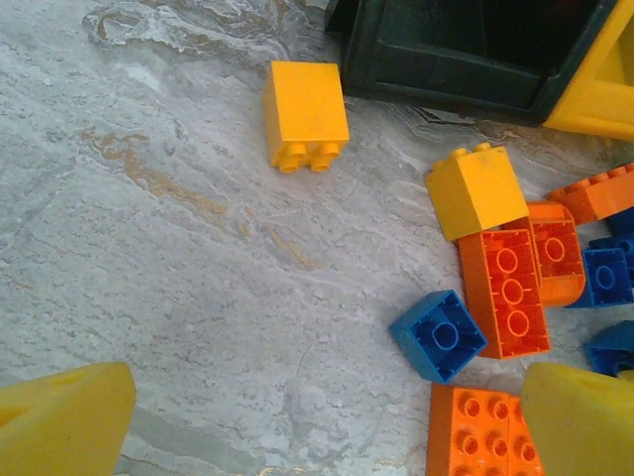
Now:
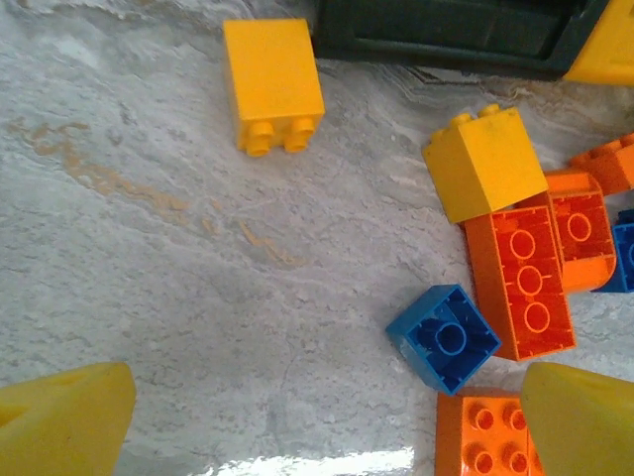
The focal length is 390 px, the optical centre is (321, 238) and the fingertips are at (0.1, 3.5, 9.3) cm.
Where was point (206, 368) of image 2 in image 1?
[233, 351]
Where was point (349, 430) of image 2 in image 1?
[353, 415]
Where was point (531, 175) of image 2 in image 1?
[515, 202]
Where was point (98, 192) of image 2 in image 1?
[152, 193]
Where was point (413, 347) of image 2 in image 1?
[413, 340]
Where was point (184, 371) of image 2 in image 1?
[215, 352]
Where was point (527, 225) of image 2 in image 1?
[511, 245]
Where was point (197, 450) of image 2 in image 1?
[222, 423]
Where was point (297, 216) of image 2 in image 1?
[317, 225]
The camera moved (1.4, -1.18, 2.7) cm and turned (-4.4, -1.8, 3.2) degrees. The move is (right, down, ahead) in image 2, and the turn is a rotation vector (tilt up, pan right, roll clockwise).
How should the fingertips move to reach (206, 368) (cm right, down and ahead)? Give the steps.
In image 1: (233, 351)
Lens distortion: small
Corrected for the turn = (233, 351) rotated by (4.4, 1.8, -3.2) degrees = (253, 323)
Shift in x = 253 - 206 = 47 px
Pixels from centre = 253 - 321 = -68 px
Depth = (focal length * move right - pixels from centre * move ahead) / shift = (390 * 1.4 - (-68) * 2.7) / 47 = (546 - (-183.6)) / 47 = 729.6 / 47 = 15.5 cm
Right of the camera = (x - centre x) * depth / focal length = (206 - 321) * 15.5 / 390 = -4.6 cm
Down from the camera = (y - centre y) * depth / focal length = (368 - 238) * 15.5 / 390 = 5.2 cm
Offset = (right, down, depth) - fingertips = (-4.6, 5.2, 15.5) - (0.1, 3.5, 9.3) = (-4.7, 1.7, 6.2) cm
Between the fingers? no
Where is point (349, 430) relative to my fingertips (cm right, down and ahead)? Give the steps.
In image 1: (353, 415)
Lens distortion: small
Corrected for the turn = (353, 415) rotated by (4.4, 1.8, -3.2) degrees = (373, 378)
Shift in y = 378 - 430 = -52 px
Pixels from centre = 378 - 238 = 140 px
Depth = (focal length * move down - pixels from centre * move ahead) / shift = (390 * (-1.18) - 140 * 2.7) / (-52) = (-460.2 - 378) / (-52) = -838.2 / (-52) = 16.1 cm
Right of the camera = (x - centre x) * depth / focal length = (349 - 321) * 16.1 / 390 = 1.2 cm
Down from the camera = (y - centre y) * depth / focal length = (430 - 238) * 16.1 / 390 = 7.9 cm
Offset = (right, down, depth) - fingertips = (1.2, 7.9, 16.1) - (0.1, 3.5, 9.3) = (1.1, 4.4, 6.8) cm
Between the fingers? no
